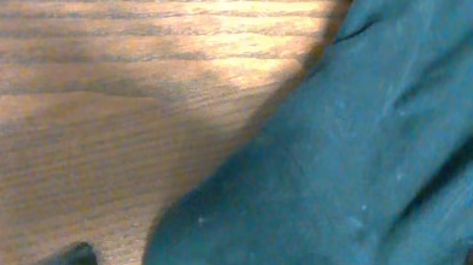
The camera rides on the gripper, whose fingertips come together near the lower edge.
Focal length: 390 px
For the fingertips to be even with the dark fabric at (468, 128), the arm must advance 0.16m.
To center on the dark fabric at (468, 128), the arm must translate right.
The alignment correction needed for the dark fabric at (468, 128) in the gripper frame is 0.12m right and 0.04m down.
